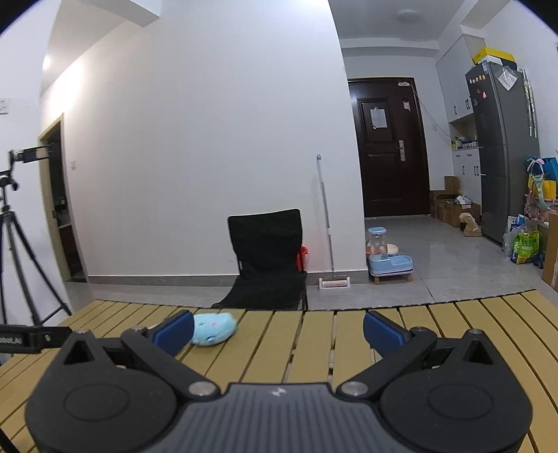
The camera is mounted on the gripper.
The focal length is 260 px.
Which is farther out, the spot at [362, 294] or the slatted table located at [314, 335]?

the spot at [362, 294]

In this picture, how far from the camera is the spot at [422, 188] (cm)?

339.9 cm

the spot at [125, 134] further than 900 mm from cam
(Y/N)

Y

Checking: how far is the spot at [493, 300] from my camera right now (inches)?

14.9 in

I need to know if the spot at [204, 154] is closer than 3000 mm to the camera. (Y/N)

Y

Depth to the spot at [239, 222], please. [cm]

124.2 cm

